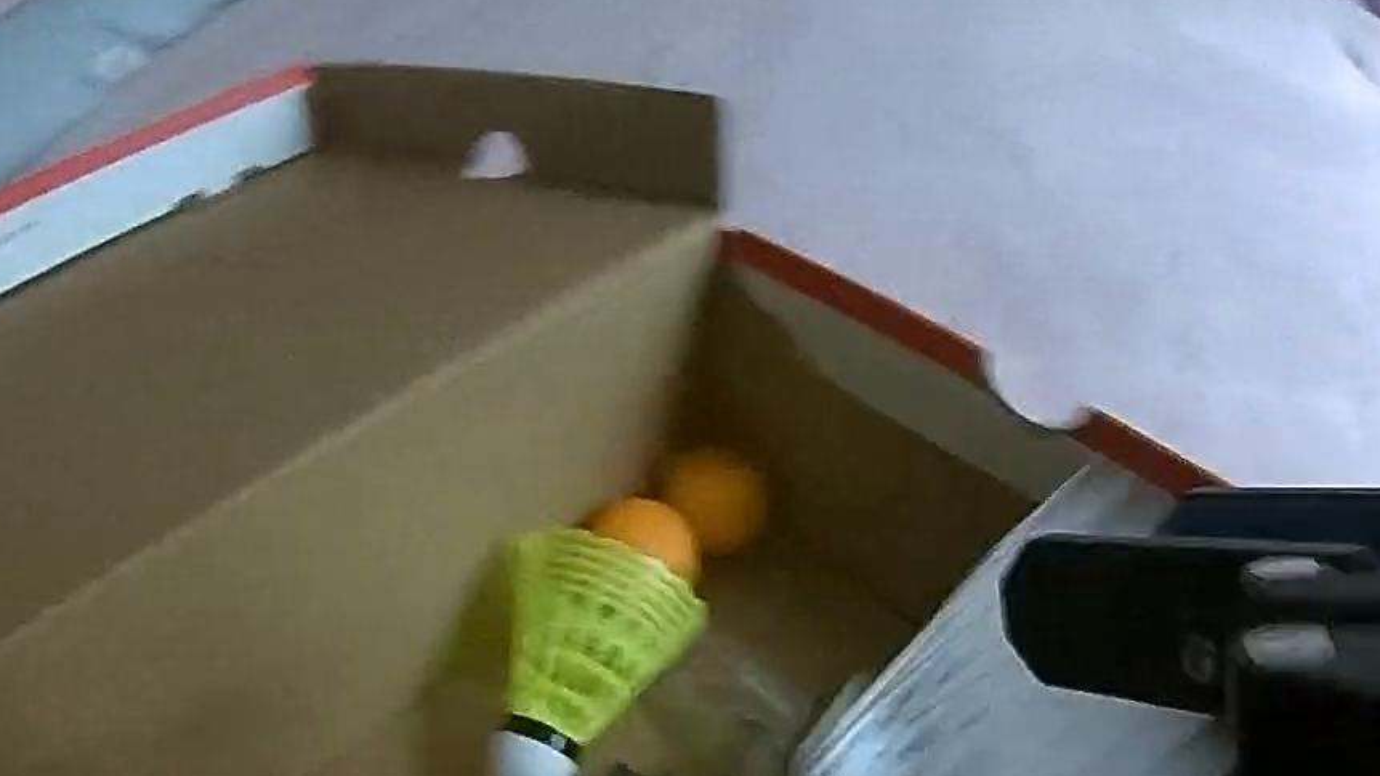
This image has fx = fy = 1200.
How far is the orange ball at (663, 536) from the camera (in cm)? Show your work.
Real size ≈ 3.5 cm
Edge pixels: (607, 507), (699, 555)
Size in the image = √((699 − 607)² + (555 − 507)²) = 104 px
Depth = focal length × real size ÷ size in the image = 1200 × 3.5 ÷ 104 = 40.4 cm
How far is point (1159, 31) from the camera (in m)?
0.864
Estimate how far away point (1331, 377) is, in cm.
53.5
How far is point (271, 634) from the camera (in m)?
0.334
